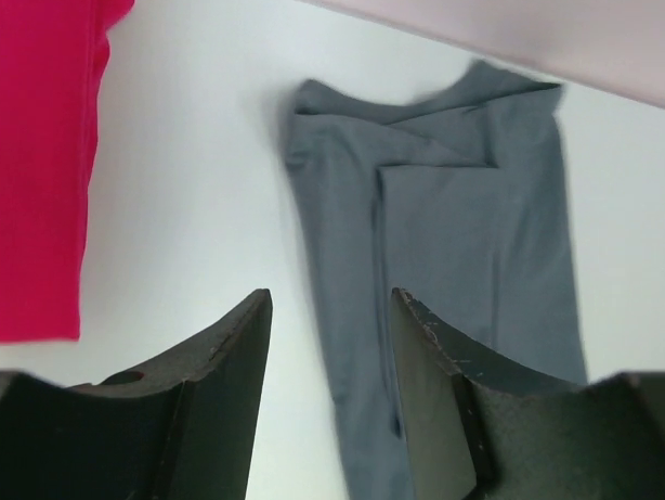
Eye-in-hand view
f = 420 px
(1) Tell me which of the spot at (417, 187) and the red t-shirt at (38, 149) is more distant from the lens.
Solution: the spot at (417, 187)
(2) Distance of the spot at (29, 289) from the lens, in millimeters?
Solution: 218 mm
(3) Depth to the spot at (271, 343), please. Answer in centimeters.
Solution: 28.1 cm
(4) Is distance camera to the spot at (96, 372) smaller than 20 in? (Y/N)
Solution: Y
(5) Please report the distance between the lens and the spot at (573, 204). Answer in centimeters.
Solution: 38.3 cm
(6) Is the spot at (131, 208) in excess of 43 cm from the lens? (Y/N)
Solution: N
